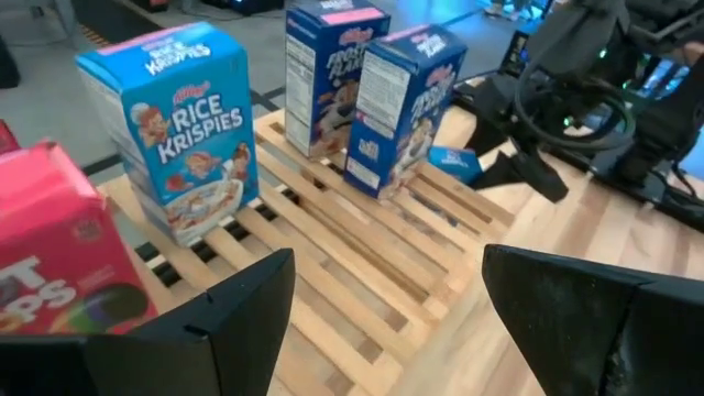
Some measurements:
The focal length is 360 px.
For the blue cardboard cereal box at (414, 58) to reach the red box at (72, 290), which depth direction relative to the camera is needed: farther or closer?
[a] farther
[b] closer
[b]
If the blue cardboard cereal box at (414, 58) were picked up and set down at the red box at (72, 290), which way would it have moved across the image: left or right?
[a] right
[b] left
[b]
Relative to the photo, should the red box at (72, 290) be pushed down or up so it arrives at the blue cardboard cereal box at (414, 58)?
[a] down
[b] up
[b]
